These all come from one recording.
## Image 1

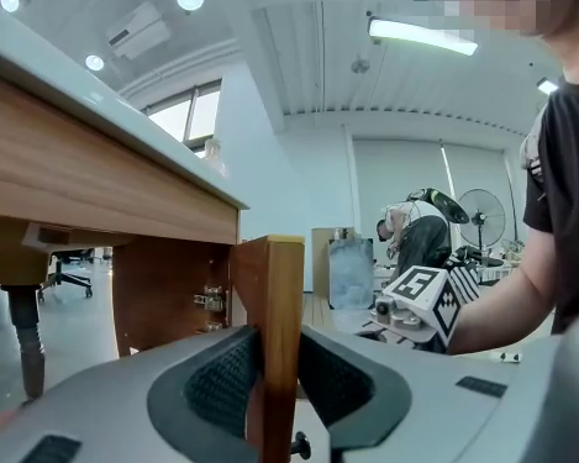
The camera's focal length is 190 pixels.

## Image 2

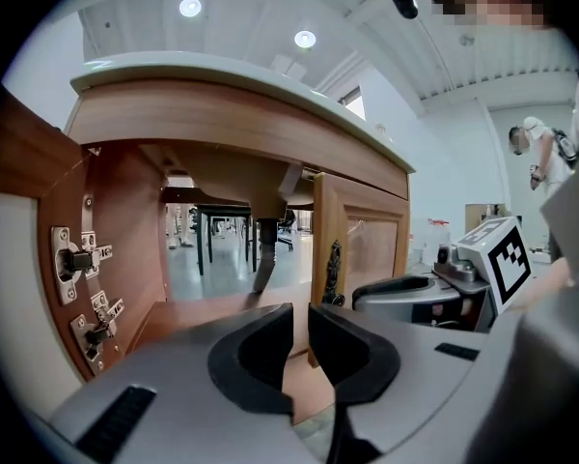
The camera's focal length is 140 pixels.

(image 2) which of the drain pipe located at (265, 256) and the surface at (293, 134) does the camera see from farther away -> The drain pipe located at (265, 256)
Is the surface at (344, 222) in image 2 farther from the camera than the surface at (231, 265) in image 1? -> No
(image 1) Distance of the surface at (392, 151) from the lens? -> 2.81 meters
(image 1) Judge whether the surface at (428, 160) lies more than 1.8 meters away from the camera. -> Yes
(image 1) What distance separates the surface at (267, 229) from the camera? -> 2.81 meters
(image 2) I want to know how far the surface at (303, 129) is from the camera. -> 0.15 meters
